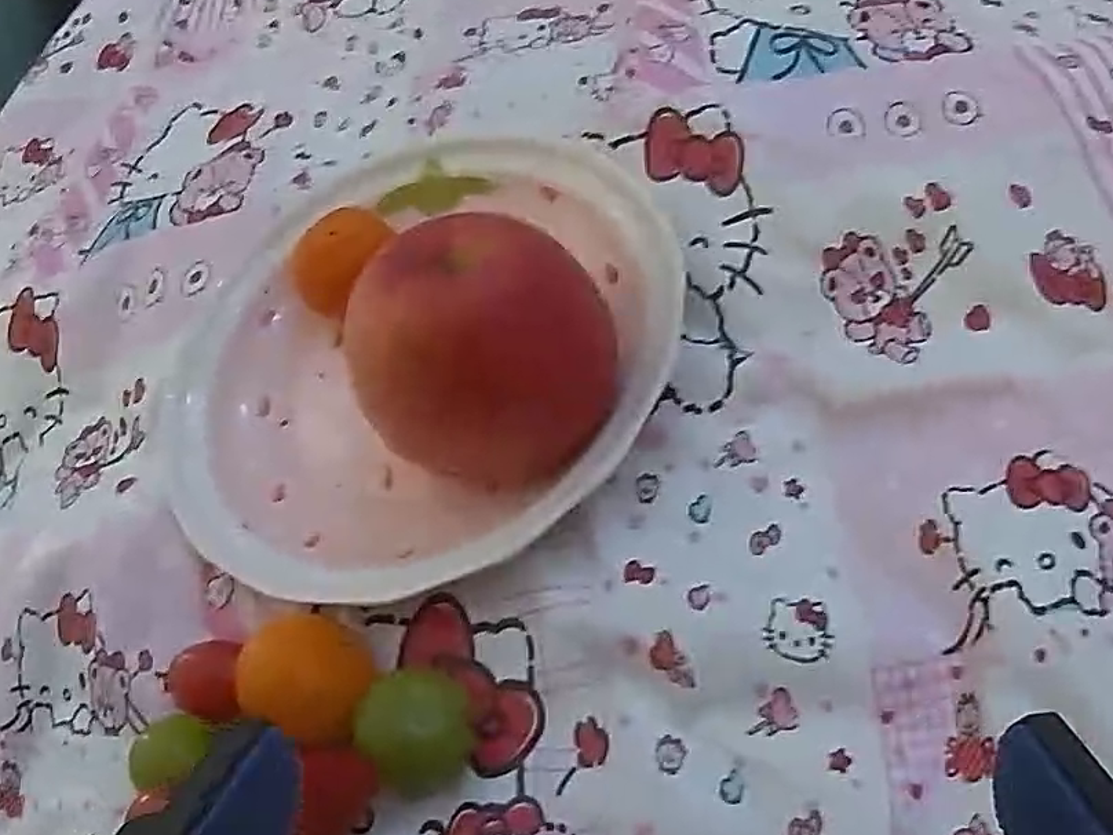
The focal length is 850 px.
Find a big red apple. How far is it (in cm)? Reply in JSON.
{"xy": [477, 334], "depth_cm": 22.4}
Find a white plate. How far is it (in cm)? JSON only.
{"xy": [278, 477], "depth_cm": 29.0}
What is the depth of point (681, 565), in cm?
23.1
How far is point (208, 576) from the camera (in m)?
0.266
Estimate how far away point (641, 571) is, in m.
0.234
